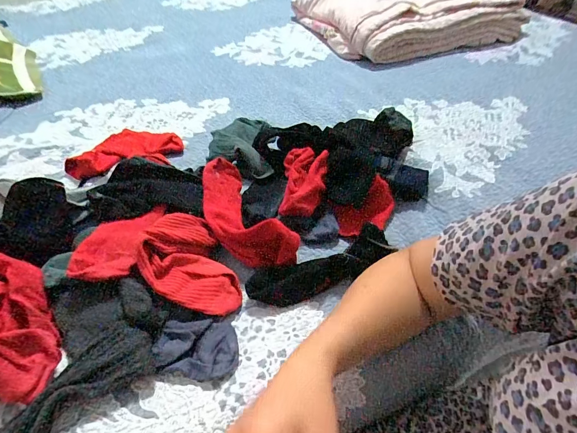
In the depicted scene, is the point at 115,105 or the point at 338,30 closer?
the point at 115,105

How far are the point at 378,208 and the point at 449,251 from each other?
17.0 centimetres

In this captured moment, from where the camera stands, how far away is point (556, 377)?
21.5 centimetres

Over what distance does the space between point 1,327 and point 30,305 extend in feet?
0.094

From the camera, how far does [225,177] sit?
492 millimetres

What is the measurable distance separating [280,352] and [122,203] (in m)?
0.271

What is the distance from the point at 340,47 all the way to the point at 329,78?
0.269 feet

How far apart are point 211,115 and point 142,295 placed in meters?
0.406

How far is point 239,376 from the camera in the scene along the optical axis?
1.113ft

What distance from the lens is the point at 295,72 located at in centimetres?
77.4

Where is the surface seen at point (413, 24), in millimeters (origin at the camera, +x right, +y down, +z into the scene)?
(281, -431, 761)

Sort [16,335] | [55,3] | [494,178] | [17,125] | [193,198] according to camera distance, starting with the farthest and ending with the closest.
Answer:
[55,3] → [17,125] → [494,178] → [193,198] → [16,335]

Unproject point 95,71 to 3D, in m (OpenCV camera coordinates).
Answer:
(-0.416, -0.314, 0.732)

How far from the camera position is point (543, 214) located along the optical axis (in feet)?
0.742

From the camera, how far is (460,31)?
2.703 ft

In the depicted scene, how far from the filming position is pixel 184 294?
371 millimetres

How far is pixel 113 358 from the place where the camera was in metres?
0.323

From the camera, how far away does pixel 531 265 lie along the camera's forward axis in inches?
9.14

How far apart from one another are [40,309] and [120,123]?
394 millimetres

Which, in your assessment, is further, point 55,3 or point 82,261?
point 55,3

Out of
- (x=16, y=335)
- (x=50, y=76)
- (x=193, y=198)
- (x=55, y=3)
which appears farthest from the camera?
(x=55, y=3)

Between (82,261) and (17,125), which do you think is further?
(17,125)

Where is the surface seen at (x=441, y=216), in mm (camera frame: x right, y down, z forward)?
(213, 0, 471)
